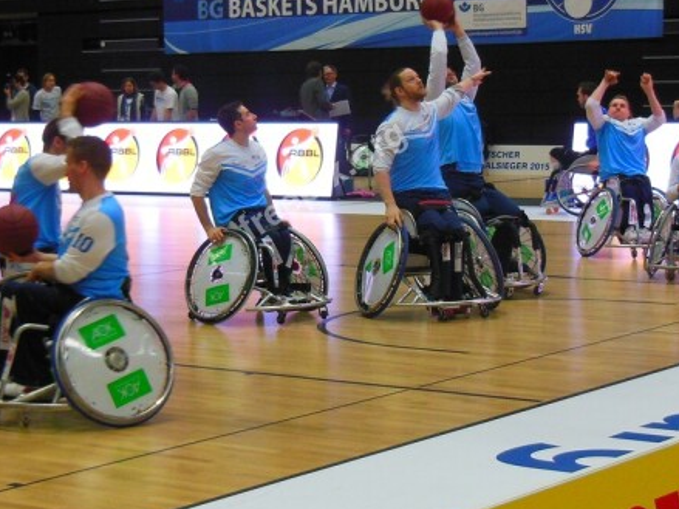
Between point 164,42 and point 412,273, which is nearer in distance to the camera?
point 412,273

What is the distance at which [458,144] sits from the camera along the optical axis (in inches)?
449

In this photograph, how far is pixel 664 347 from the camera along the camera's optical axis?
932cm

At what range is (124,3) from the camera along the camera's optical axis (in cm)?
2751

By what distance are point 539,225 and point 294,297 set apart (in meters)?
7.34

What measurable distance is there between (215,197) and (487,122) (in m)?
14.1

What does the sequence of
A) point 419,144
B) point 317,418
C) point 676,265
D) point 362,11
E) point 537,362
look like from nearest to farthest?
1. point 317,418
2. point 537,362
3. point 419,144
4. point 676,265
5. point 362,11

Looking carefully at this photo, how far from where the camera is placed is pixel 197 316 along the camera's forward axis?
10591 millimetres

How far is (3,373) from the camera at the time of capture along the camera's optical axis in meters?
7.43

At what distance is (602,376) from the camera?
8367 mm

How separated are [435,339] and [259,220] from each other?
148cm

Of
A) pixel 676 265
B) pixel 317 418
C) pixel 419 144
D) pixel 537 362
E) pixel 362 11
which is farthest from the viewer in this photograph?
pixel 362 11

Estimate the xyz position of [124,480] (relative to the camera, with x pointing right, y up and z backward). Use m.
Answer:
(-0.86, -0.90, -6.26)

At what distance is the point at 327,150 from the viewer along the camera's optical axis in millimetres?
20260

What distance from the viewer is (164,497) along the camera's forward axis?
19.6 feet

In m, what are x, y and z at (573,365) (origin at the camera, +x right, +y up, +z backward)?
(1.31, -0.63, -8.75)

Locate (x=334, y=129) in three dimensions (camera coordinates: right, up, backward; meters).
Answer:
(-0.06, 1.61, -20.10)

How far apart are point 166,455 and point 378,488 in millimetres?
1127

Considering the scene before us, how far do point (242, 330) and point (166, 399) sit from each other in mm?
3061

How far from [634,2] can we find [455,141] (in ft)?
35.9

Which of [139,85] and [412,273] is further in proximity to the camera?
[139,85]

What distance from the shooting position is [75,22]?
1120 inches

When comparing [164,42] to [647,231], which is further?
[164,42]
